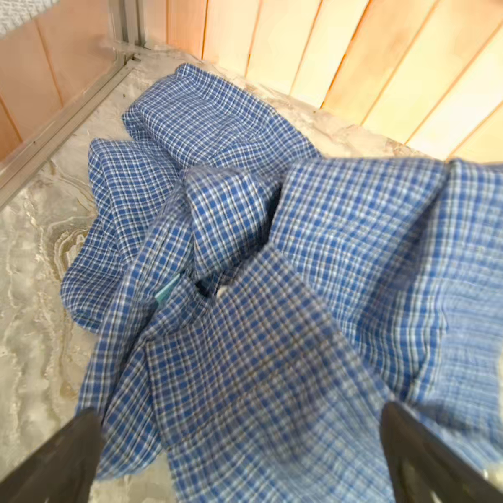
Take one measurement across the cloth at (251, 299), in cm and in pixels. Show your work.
True span ≈ 27.7 cm
Opposite edges: (78, 256), (497, 361)
Span in the image = √((497 − 78)² + (361 − 256)²) = 432 px
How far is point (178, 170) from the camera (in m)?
0.237
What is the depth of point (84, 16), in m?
0.329
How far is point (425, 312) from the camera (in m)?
0.139
